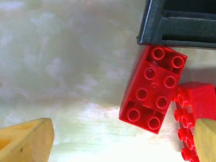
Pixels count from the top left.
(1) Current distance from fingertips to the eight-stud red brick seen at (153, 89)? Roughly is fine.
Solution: 2 inches.
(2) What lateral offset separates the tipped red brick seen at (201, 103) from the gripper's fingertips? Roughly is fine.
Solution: 2 inches right.
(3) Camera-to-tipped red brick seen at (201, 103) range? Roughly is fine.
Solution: 5 inches.
